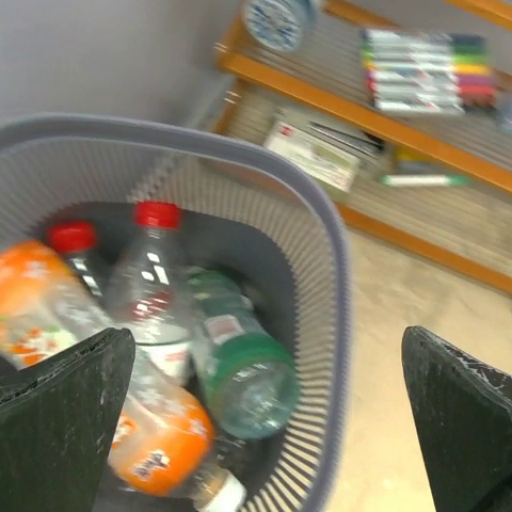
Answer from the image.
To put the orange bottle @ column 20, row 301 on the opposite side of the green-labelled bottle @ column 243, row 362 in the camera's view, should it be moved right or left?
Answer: right
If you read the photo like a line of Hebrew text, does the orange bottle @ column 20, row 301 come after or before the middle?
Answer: after
